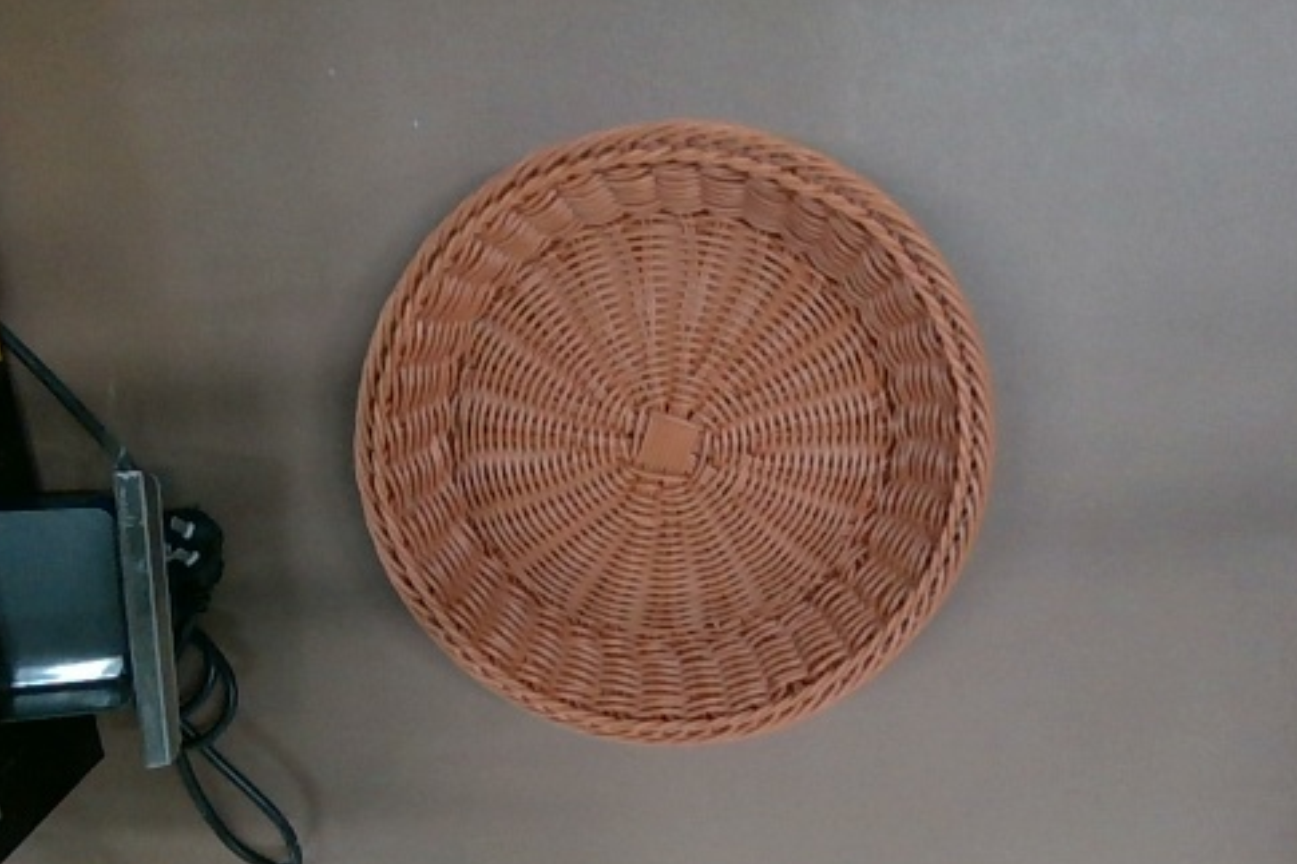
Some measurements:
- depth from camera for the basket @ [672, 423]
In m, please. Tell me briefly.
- Looking through the camera, the basket @ [672, 423] is about 0.512 meters away.
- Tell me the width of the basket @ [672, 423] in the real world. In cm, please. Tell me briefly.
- To fit around the basket @ [672, 423], the fingers should spread 28.8 centimeters.
